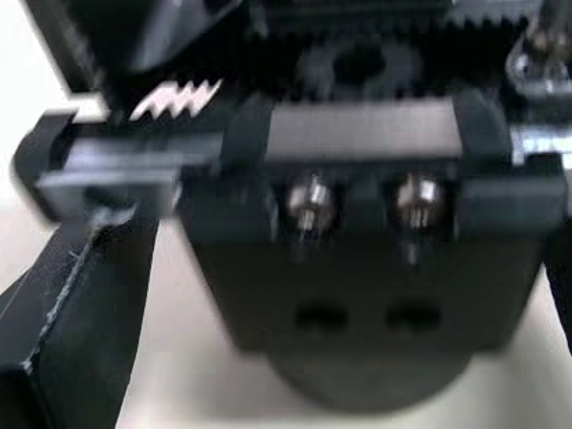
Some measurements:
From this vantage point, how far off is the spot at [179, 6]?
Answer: 7.7 cm
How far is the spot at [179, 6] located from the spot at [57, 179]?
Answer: 3.1 cm
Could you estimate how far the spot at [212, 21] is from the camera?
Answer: 7.6 cm
